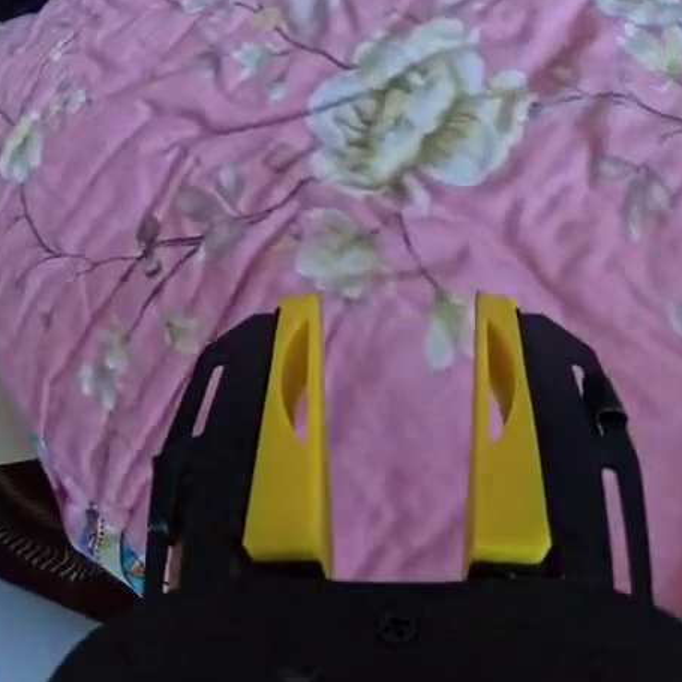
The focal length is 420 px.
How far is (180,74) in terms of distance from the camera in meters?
0.336

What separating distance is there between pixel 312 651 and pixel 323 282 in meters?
0.253

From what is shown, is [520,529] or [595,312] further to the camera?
[595,312]

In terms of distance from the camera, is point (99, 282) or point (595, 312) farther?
point (99, 282)

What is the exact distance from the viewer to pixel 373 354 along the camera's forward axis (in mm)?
274

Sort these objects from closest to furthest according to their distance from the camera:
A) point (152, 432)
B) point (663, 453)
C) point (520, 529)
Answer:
point (520, 529) → point (663, 453) → point (152, 432)

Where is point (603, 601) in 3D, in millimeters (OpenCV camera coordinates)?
(35, 37, 45)

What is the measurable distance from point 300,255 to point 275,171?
0.076m

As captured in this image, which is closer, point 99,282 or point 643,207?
point 643,207

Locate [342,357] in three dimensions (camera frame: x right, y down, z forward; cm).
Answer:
(0.1, 1.1, 27.9)

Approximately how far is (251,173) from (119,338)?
0.172 m

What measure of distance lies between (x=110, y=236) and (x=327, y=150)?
0.671 ft

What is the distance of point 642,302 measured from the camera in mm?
241

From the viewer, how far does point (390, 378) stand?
270 millimetres

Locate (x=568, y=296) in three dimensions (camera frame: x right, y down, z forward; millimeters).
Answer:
(152, -28, 253)

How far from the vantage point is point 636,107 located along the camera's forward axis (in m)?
0.236

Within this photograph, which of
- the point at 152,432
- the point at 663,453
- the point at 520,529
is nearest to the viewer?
the point at 520,529

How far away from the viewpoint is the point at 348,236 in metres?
0.286

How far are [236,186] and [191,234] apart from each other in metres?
0.052

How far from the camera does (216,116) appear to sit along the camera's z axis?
32.6 cm

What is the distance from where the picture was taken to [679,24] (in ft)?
0.731

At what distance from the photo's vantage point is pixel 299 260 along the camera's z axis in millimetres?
293

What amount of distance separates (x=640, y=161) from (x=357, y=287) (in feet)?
0.761
